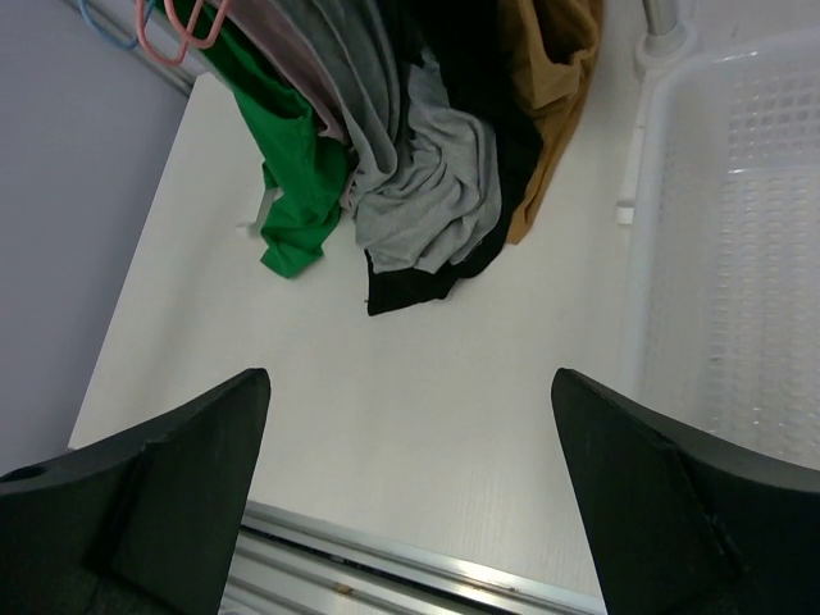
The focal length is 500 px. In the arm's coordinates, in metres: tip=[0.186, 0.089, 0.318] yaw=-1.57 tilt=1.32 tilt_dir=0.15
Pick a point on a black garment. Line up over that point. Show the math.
Black garment: pixel (459, 32)
Going straight down, the gripper lands at: (604, 471)
Gap right in the picture ≈ -0.033 m
Gap up in the picture ≈ 0.329 m
Picture right, in the arm's axes = (cos(yaw), sin(yaw)) = (cos(-1.57), sin(-1.57)) = (0.001, -1.000)
Picture up, in the arm's axes = (-sin(yaw), cos(yaw)) = (1.000, 0.001)
Move = gap right · picture right + gap up · picture up = -0.033 · (0.001, -1.000) + 0.329 · (1.000, 0.001) = (0.329, 0.033) m
Target = tip + move = (0.186, 0.089) + (0.329, 0.033) = (0.515, 0.122) m
Distance to move = √(0.329² + 0.033²) = 0.331 m
Already lined up (within 0.02 m)? 0.331 ≥ 0.02, so no
